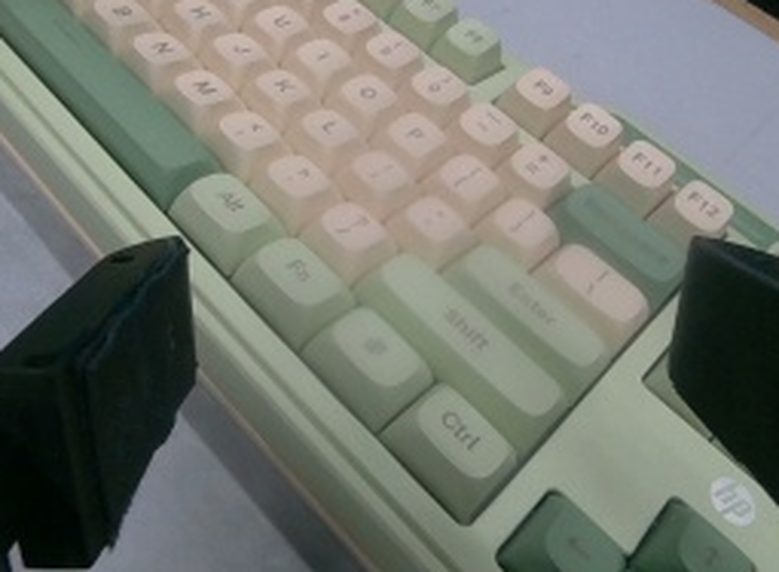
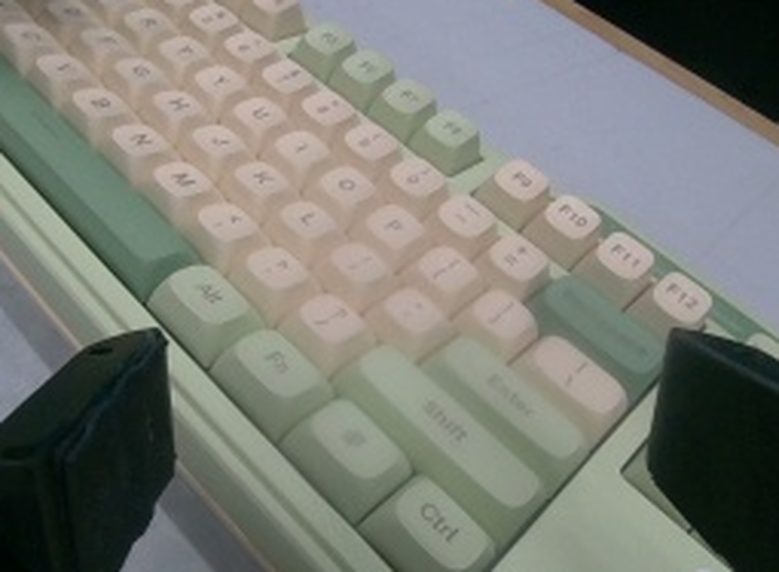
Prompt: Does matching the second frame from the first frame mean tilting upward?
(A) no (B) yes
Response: B

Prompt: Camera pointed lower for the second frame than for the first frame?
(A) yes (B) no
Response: B

